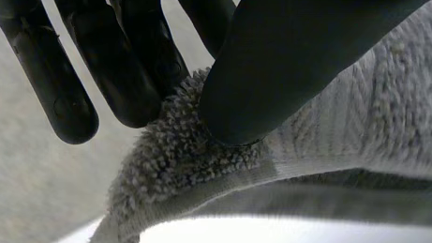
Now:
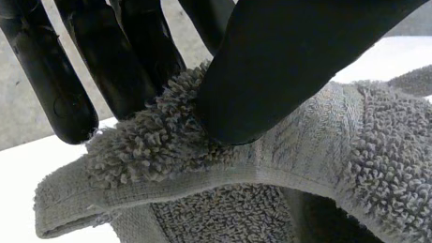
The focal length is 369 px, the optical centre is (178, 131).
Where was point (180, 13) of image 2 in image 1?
hidden
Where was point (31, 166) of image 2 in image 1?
out of view
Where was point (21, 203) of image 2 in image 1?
out of view
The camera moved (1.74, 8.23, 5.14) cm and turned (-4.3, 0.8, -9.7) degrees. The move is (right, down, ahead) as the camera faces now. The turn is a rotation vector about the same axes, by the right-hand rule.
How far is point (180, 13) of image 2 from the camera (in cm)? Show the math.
In image 1: hidden, so can't triangulate
Depth ≈ 68.0 cm
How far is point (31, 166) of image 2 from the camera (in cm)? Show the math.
In image 1: out of view, so can't triangulate
Depth ≈ 49.6 cm
